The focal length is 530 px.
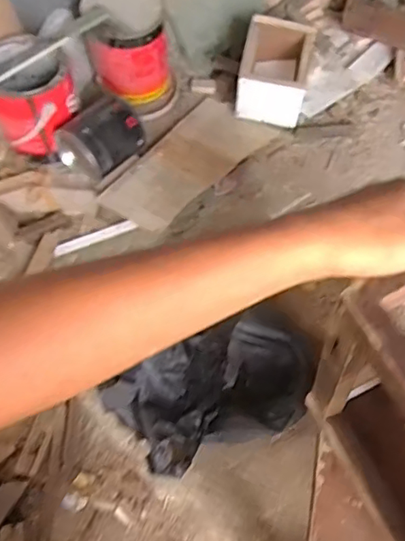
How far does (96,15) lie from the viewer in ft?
3.39

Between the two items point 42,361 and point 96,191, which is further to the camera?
point 96,191

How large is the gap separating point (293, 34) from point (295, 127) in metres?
0.17

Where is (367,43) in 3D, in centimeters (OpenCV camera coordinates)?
(37.1, -49.9, 120.9)

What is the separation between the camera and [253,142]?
1.08m

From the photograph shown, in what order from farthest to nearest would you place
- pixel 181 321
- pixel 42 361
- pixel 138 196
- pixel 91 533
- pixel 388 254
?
pixel 138 196 > pixel 91 533 > pixel 388 254 > pixel 181 321 > pixel 42 361

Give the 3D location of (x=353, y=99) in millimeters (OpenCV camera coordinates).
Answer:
(322, -357, 1140)

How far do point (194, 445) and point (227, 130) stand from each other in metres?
0.64

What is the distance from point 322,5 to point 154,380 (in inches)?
39.18

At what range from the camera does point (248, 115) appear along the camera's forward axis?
1.09 m

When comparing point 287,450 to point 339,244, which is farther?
point 287,450

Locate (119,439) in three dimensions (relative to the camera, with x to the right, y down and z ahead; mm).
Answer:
(-125, 258, 801)

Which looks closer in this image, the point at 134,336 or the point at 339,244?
the point at 134,336

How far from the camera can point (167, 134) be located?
108.6cm

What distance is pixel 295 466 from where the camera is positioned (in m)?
0.74

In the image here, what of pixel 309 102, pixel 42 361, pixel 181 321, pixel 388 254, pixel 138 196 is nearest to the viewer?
pixel 42 361

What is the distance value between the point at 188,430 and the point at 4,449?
0.29 m

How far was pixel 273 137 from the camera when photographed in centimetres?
108.8

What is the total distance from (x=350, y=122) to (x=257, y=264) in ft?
3.01

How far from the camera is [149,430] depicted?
0.68m

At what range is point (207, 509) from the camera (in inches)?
28.48

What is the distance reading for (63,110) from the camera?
3.221 ft

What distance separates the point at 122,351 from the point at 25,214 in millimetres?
774
